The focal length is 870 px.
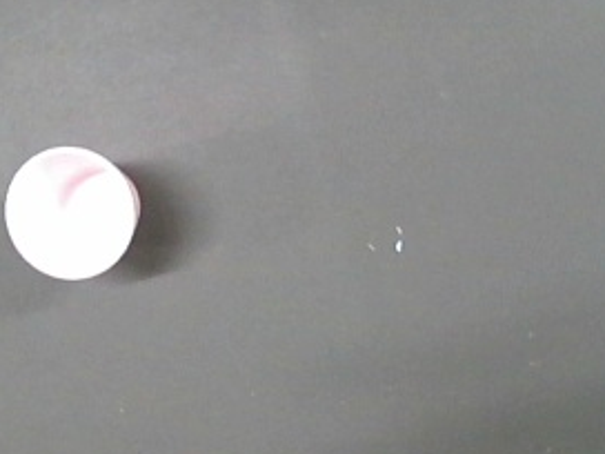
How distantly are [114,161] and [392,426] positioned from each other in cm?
26.7

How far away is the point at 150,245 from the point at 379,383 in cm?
18.6

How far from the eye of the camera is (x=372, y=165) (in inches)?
23.21

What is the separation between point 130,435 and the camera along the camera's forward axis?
602 millimetres

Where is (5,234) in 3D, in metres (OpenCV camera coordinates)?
(-0.204, 0.006, 0.589)

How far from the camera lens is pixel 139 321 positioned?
0.596 m

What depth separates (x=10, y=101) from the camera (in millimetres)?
582

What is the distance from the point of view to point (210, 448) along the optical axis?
0.604m

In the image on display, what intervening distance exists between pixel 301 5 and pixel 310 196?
0.124 metres

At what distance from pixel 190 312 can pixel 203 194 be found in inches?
3.23

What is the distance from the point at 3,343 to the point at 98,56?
20.8cm

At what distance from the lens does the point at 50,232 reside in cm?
52.4

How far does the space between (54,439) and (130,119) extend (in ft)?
0.761

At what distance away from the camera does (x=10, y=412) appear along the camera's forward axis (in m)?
0.599

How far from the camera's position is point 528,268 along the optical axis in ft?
1.961

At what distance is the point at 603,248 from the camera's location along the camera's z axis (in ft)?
1.959

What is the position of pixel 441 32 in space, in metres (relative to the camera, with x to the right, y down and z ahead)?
(0.091, -0.126, 0.583)

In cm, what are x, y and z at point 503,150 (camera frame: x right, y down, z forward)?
(13.5, -5.0, 59.0)
